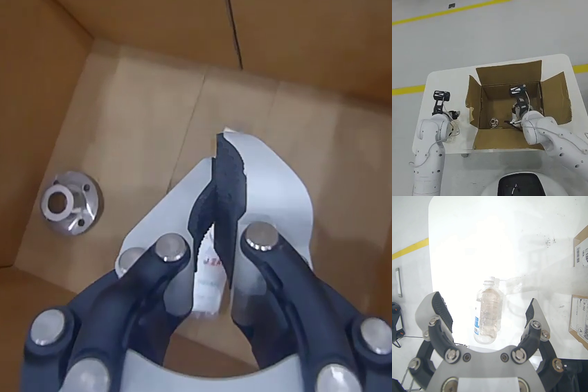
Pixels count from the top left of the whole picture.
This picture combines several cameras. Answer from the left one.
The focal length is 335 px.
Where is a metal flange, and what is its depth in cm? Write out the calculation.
Location: (69, 203)
Endpoints: (53, 224), (94, 180)
Span in pixels = √((94 - 53)² + (224 - 180)²) = 60 px
True span ≈ 4.7 cm
Depth = focal length · true span / span in pixels = 335 · 4.7 / 60 = 26.2 cm
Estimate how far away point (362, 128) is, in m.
0.264
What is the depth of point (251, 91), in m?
0.283
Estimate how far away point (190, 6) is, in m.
0.206
